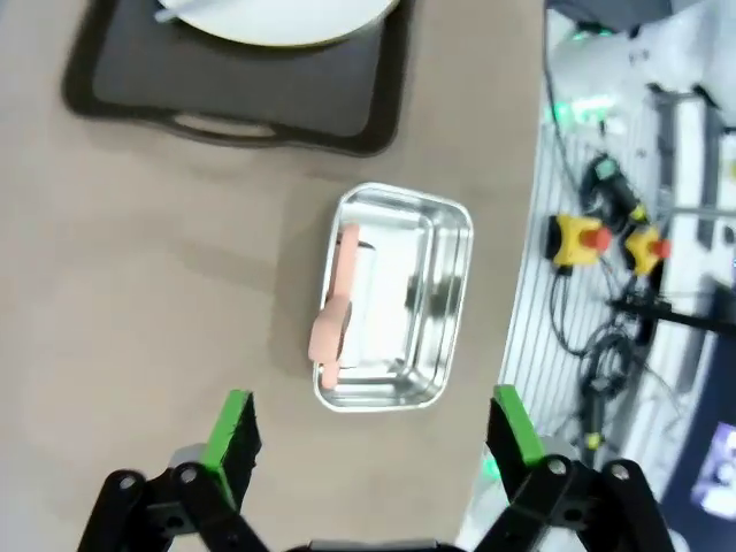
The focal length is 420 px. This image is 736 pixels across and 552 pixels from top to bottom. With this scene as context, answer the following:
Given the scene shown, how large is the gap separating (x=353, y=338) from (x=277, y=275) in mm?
91

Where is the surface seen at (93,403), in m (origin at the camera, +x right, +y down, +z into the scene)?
(-0.240, 0.106, 0.304)

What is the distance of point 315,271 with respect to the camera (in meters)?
0.366

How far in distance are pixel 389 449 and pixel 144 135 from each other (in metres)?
0.385

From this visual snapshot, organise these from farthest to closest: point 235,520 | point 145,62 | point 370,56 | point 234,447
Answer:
point 370,56, point 145,62, point 234,447, point 235,520

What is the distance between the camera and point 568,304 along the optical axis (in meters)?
0.693

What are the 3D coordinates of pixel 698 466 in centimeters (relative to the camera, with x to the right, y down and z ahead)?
(76.4, 42.3, 67.2)

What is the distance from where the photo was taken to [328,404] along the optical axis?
0.326m

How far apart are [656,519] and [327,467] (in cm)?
37.3

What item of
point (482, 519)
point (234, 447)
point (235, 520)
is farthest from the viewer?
point (482, 519)

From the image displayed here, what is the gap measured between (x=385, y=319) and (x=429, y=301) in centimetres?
4.5

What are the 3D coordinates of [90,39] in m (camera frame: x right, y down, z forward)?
(-0.225, -0.198, 0.246)

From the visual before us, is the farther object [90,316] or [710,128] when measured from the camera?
[710,128]

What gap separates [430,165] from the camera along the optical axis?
0.394 m

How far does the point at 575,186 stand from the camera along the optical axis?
66.4 centimetres

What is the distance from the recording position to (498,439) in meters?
0.123

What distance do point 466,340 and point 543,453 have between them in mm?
347

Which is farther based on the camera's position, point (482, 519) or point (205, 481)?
point (482, 519)

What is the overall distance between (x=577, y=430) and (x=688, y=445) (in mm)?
316

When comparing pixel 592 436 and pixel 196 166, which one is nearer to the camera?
pixel 196 166

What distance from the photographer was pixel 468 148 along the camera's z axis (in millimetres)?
408

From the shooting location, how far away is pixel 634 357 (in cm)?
76.9

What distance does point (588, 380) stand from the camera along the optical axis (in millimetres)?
746
